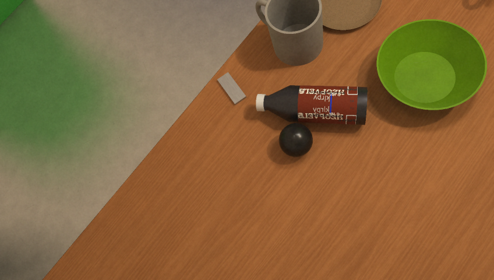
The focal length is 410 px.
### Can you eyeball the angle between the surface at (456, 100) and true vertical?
Approximately 32 degrees.

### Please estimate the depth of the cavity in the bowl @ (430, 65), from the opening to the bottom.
Approximately 4.7 cm.

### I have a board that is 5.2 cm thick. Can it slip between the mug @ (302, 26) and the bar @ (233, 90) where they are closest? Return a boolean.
True

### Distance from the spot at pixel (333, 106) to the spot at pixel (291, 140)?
Approximately 8.7 cm.

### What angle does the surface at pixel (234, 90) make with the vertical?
Approximately 90 degrees.

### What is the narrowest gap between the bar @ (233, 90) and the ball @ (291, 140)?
Approximately 10.9 cm.

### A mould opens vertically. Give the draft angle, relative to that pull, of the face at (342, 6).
Approximately 90 degrees.

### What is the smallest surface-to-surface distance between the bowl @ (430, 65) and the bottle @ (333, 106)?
Approximately 2.3 cm.

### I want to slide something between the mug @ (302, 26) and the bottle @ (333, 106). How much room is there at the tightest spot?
Approximately 6.0 cm.

